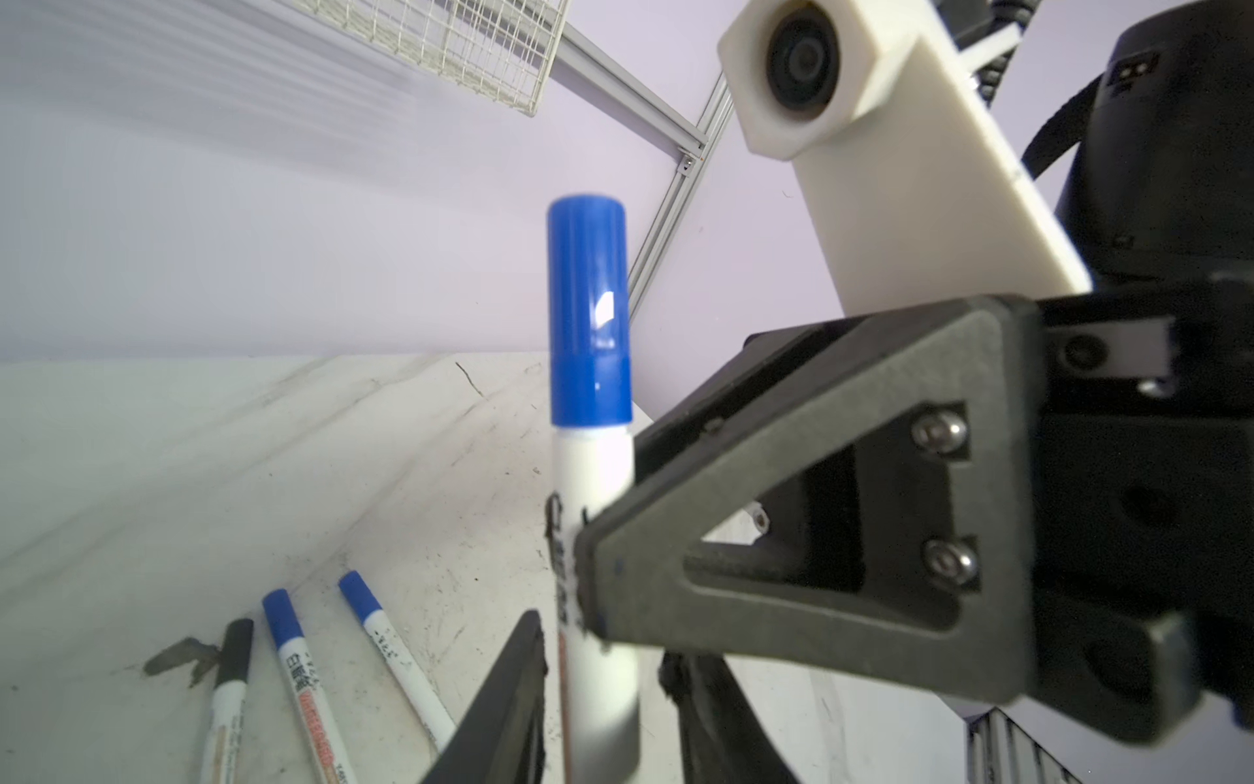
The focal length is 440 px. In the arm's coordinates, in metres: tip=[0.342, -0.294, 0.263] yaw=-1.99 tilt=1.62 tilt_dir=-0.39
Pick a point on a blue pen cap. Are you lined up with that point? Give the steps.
Blue pen cap: at (590, 357)
Where the gripper would land if lowered straight down: (612, 641)
Gap right in the picture ≈ -0.028 m
Gap up in the picture ≈ -0.001 m
Picture right, in the arm's axes = (cos(yaw), sin(yaw)) = (cos(-1.99), sin(-1.99)) = (-0.407, -0.913)
Picture up, in the arm's axes = (-sin(yaw), cos(yaw)) = (0.913, -0.407)
Move = gap right * picture right + gap up * picture up = -0.028 * (-0.407, -0.913) + (-0.001) * (0.913, -0.407) = (0.010, 0.026) m
Target = tip + move = (0.342, -0.294) + (0.010, 0.026) = (0.352, -0.268) m
Distance to move = sqrt(0.010^2 + 0.026^2) = 0.028 m
Lined up (within 0.02 m)? 0.028 >= 0.02, so no
